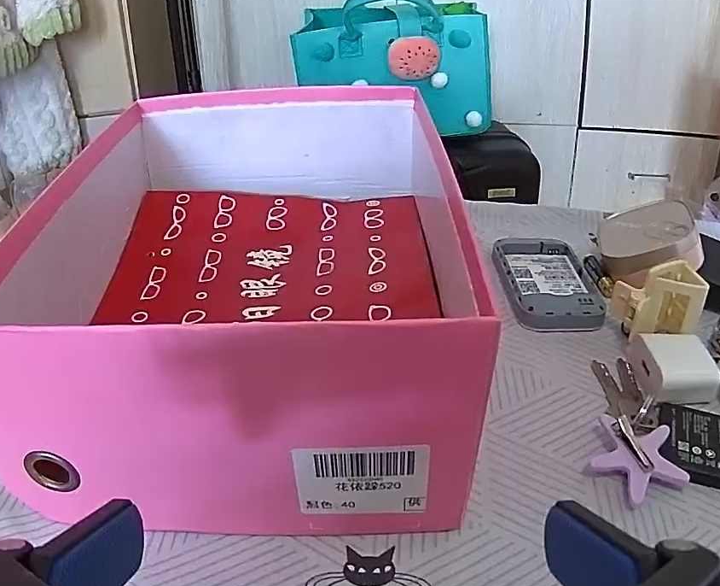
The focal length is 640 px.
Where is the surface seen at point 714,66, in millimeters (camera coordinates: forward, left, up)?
(1090, -712, 472)

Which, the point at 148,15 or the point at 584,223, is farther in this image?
the point at 148,15

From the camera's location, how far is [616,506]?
0.860 ft

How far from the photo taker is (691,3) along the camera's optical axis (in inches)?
40.32

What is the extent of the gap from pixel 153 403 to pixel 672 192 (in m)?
1.30

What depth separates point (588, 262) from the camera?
0.43 metres

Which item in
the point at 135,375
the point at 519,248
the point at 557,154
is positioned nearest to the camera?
the point at 135,375

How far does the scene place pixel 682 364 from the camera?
12.32 inches

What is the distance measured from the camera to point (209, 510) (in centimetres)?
24.3

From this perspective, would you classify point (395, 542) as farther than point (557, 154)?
No

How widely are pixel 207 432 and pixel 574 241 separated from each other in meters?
0.35

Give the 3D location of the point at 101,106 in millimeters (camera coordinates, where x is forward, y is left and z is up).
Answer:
(1219, 531, 399)

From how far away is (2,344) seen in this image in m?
0.20

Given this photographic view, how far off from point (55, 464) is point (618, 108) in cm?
119.2

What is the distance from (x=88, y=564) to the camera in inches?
4.02

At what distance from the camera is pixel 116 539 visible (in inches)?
4.51

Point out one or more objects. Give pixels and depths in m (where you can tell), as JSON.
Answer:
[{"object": "white charger", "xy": [678, 369], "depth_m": 0.310}, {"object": "purple star keyring", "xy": [640, 467]}, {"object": "red packet", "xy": [277, 266], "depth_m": 0.399}, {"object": "pink box", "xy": [209, 412], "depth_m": 0.212}, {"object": "black battery", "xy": [717, 450], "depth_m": 0.277}]

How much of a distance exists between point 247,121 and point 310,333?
29.7 centimetres
